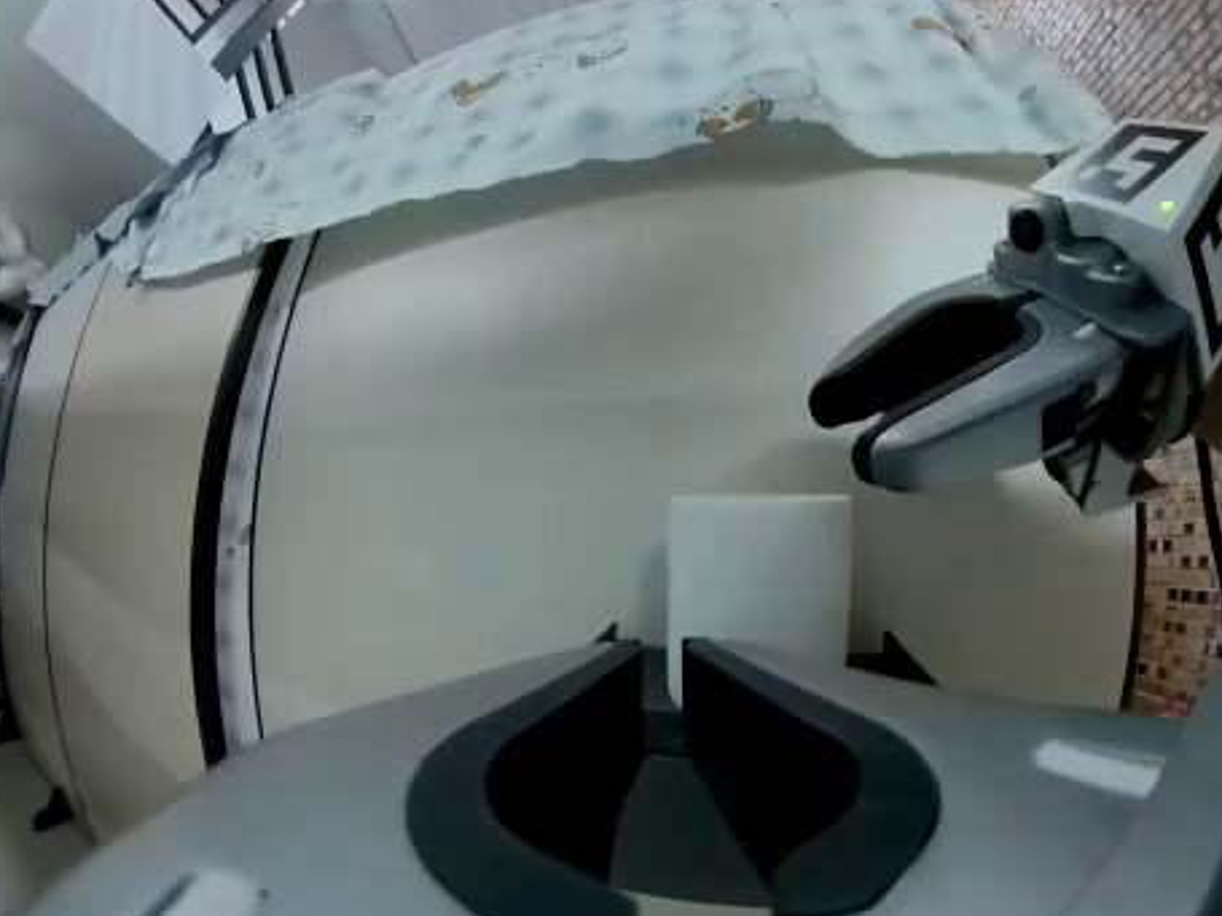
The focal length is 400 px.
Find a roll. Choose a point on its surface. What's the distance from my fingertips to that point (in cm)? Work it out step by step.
Where the fingertips would meet: at (679, 637), depth ~ 11.0 cm
Roll: at (758, 570), depth ~ 17.8 cm
Forward = object depth - fingertip depth = 17.8 - 11.0 = 6.8 cm
Right of the fingertips ~ 4.1 cm
Down from the fingertips ~ 0.1 cm
Straight-line distance = sqrt(forward**2 + right**2 + down**2) = sqrt(6.8**2 + 4.1**2 + 0.1**2) = 7.9 cm
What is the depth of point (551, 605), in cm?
27.2
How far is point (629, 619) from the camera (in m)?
0.259
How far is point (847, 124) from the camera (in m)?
0.265
